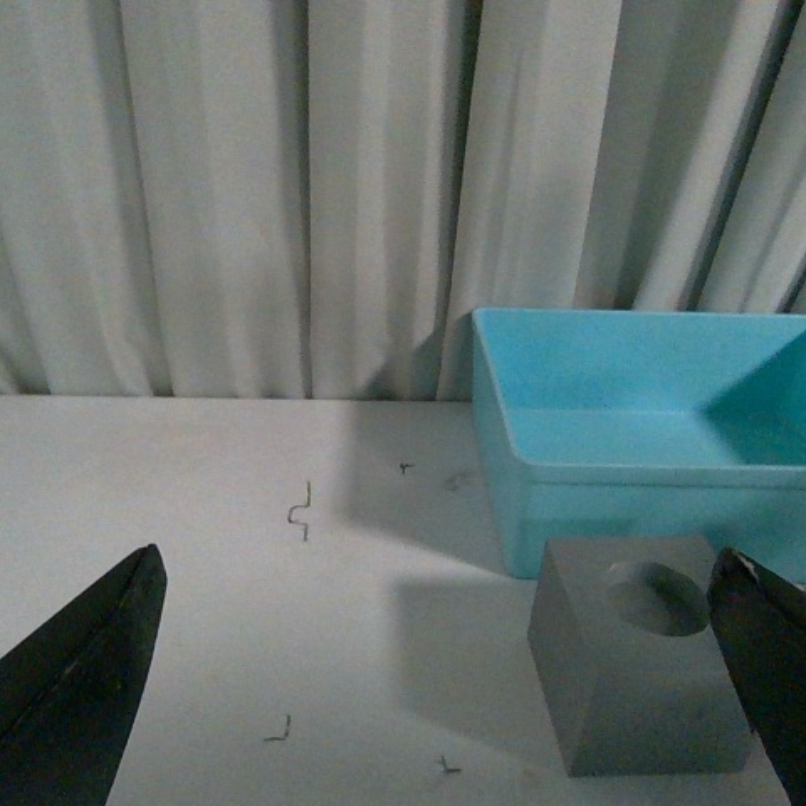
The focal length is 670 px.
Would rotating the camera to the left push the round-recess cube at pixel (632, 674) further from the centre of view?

Yes

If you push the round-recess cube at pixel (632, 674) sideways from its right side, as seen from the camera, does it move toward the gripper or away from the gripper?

Toward the gripper

